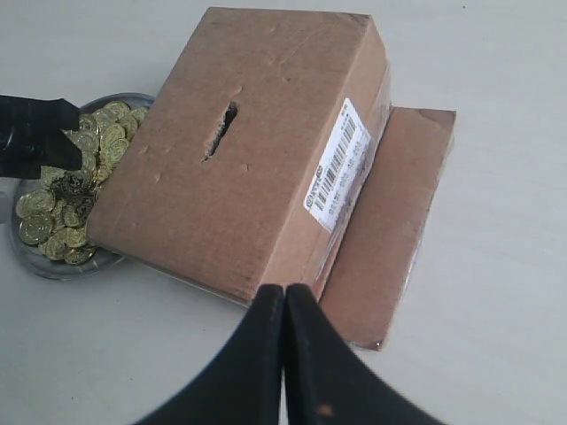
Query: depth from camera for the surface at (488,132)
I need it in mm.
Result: 338 millimeters.
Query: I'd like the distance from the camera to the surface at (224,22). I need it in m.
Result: 0.322 meters.
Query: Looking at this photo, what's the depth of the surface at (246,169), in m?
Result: 0.260 meters.
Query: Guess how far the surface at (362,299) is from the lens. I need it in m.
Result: 0.309 meters.
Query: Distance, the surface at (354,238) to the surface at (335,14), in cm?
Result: 15.8 centimeters.
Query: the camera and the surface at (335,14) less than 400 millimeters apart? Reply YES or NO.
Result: YES.
